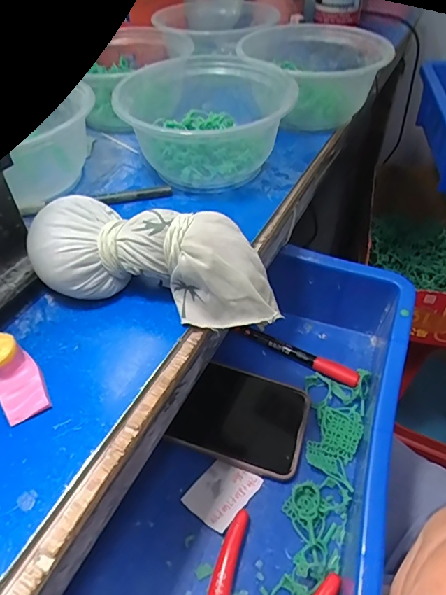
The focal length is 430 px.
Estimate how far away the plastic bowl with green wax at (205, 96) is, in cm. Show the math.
Edge pixels: (112, 99), (297, 99)
Actual size ≈ 14.8 cm
Size in pixels = 297 - 112 = 185 px
Distance = focal length × actual size / size in pixels = 430 × 14.8 / 185 = 34.4 cm
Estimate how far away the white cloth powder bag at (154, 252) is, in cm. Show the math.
Edge pixels: (27, 247), (268, 278)
Actual size ≈ 13.9 cm
Size in pixels = √((268 - 27)² + (278 - 247)²) = 243 px
Distance = focal length × actual size / size in pixels = 430 × 13.9 / 243 = 24.6 cm
